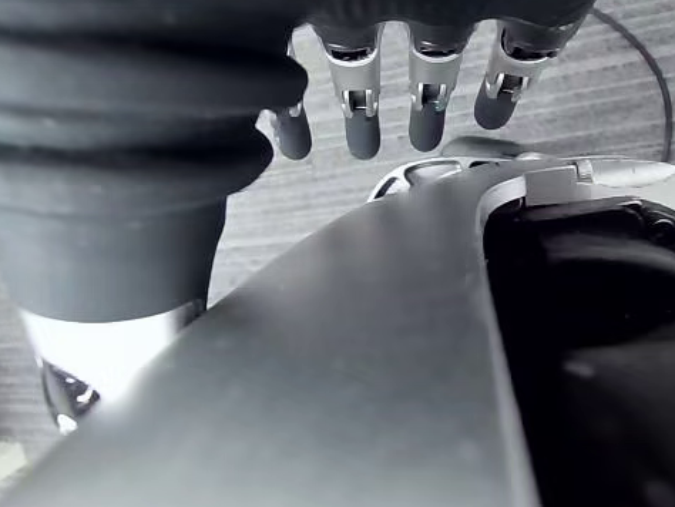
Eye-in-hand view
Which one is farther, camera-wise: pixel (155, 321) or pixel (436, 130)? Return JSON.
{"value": "pixel (436, 130)"}

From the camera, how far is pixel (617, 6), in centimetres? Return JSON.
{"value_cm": 55.6}

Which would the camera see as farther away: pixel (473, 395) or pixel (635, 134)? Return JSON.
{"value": "pixel (635, 134)"}

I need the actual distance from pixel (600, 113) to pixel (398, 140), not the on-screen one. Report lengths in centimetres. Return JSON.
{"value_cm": 28.2}

